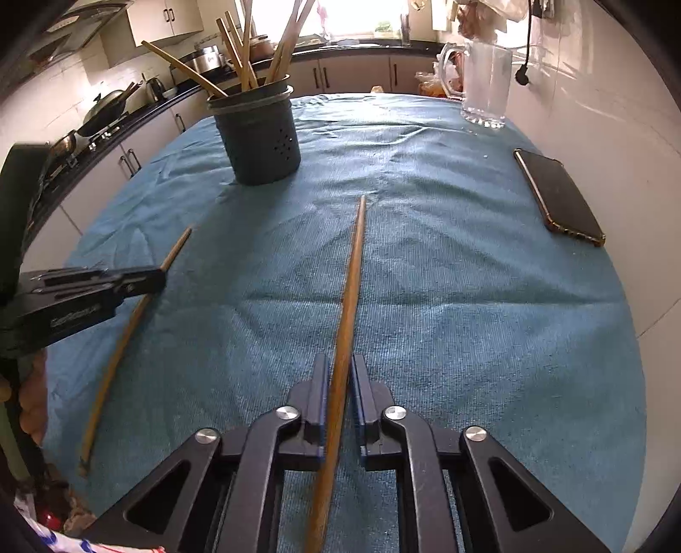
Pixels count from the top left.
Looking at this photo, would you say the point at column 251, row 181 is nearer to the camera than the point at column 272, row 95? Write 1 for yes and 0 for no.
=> 0
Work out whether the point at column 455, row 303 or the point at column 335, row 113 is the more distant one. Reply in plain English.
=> The point at column 335, row 113.
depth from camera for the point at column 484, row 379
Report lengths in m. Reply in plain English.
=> Its depth is about 0.116 m.
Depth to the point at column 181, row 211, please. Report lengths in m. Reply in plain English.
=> About 0.240 m.
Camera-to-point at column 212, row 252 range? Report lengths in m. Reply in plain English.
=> 0.194 m, roughly.
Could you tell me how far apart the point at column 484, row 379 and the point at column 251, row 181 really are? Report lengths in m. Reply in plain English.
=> Estimated: 0.258 m.
